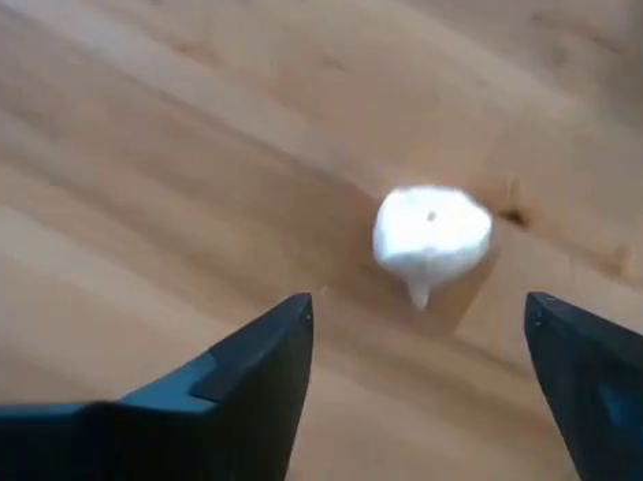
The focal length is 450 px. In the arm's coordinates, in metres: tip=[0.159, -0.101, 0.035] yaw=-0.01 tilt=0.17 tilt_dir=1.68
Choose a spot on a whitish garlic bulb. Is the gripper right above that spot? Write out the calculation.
Whitish garlic bulb: at (434, 226)
Spot straight below the gripper: (423, 283)
Offset right in the picture: about 0.003 m
Offset up in the picture: about 0.017 m
Picture right, in the arm's axes = (cos(yaw), sin(yaw)) = (cos(-0.01), sin(-0.01)) = (1.000, -0.010)
Picture up, in the arm's axes = (-sin(yaw), cos(yaw)) = (0.010, 1.000)
Move = offset right * picture right + offset up * picture up = 0.003 * (1.000, -0.010) + 0.017 * (0.010, 1.000) = (0.003, 0.017) m
Target = tip + move = (0.159, -0.101) + (0.003, 0.017) = (0.162, -0.084) m
Distance to move = sqrt(0.003^2 + 0.017^2) = 0.017 m
Lined up (within 0.02 m)? 0.017 < 0.02, so yes
